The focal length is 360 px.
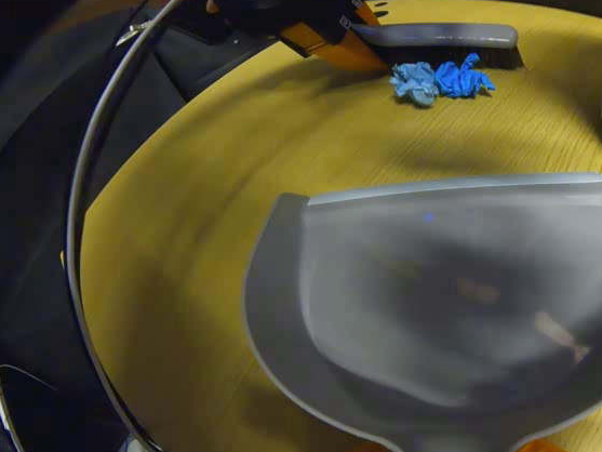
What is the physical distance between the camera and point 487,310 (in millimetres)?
134

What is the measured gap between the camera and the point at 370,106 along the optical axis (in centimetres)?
27.5

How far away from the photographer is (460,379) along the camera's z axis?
123mm

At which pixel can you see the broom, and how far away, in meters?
(432, 37), 0.233 meters

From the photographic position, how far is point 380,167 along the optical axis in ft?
0.731

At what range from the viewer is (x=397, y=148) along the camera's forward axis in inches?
8.96

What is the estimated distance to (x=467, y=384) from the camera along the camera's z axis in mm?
120

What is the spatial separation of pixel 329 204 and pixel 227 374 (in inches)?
5.06

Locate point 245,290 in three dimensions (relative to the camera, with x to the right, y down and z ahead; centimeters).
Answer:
(-2.7, 3.2, 16.1)

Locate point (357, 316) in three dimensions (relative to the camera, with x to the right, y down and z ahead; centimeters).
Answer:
(2.7, 5.0, 16.5)

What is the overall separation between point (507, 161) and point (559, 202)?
0.176ft

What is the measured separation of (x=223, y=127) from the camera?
14.95 inches

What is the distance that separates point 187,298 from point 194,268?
2.6 centimetres

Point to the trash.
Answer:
(440, 81)

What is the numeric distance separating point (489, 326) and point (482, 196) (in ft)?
0.248

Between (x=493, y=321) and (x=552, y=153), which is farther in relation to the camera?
(x=552, y=153)

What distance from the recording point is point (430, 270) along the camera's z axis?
0.158 meters

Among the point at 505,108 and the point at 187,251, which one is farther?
the point at 187,251

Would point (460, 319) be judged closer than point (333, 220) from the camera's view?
Yes
